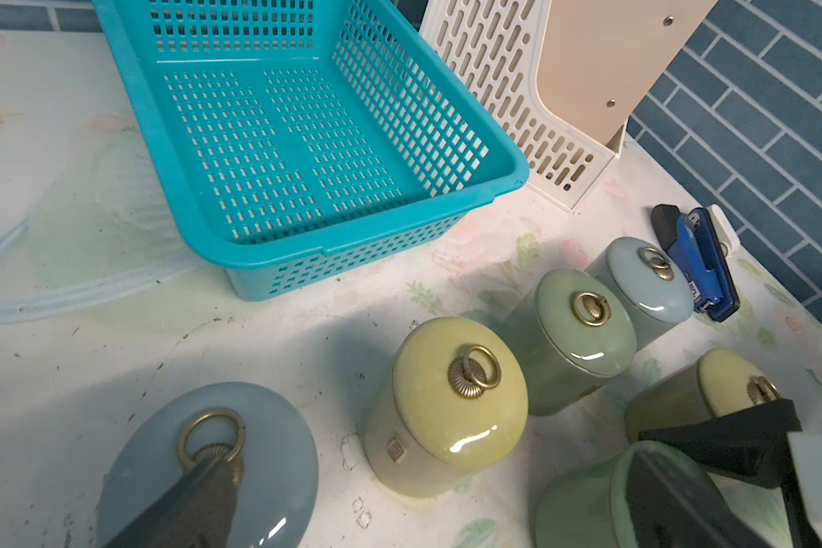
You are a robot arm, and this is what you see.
Prompt: If I want the fingers aimed exactly at the teal basket at column 118, row 39, how do I shift them without going forward (centimeters)? A rough figure will do.
Response: Shift 21cm left and 7cm up.

Prompt: gripper pushed 50cm where it points... still short of the teal basket at column 118, row 39?
Response: no

Prompt: Is the grey-blue canister at column 260, row 445 sitting left or right of the fingertips?
Response: I'm going with left.

